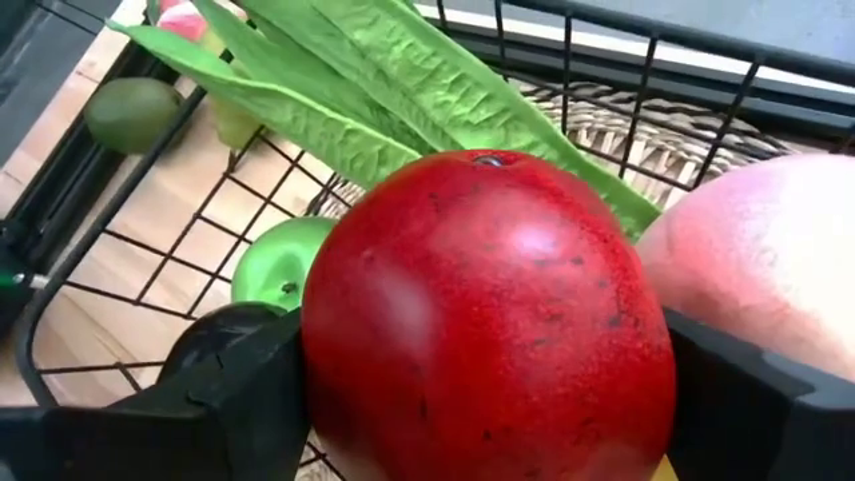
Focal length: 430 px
The gripper should point straight at the green fruit located at x=131, y=107. How far must it move in each in-plane direction (cm)?
left 25.9 cm / up 3.5 cm
sideways offset the green leaf located at x=364, y=154 vs gripper
I need it in cm.
left 4.0 cm
Tell me the gap between the fingertips and the red apple located at x=488, y=342. I need it in cm.
4.3 cm
From the fingertips, how far forward (along the gripper axis) is the green leaf located at x=364, y=154 (cm)?
8.2 cm
To point directly at the green leaf located at x=364, y=154, which way does the arm need to shift in the wrist camera view, upward or downward?
up
